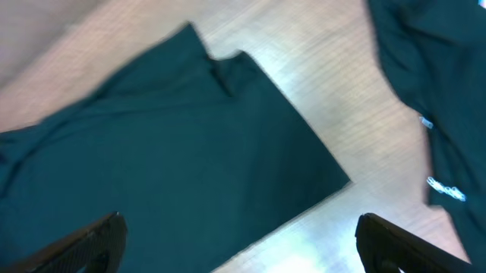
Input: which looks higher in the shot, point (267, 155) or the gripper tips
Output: Point (267, 155).
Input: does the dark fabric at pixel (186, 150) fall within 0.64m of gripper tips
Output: Yes.
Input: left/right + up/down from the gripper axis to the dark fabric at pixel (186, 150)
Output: Left by 0.088m, down by 0.113m.
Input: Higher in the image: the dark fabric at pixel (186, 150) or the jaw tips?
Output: The dark fabric at pixel (186, 150).
